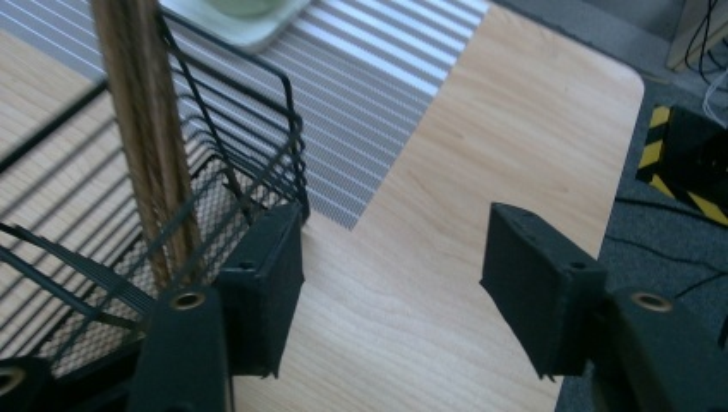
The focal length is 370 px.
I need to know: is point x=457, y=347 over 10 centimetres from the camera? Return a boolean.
True
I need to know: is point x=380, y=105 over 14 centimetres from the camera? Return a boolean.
True
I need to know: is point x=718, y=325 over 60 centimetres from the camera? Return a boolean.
True
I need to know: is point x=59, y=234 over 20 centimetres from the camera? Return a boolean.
True
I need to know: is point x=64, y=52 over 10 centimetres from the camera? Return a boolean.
True
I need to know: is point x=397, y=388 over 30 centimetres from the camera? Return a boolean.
False
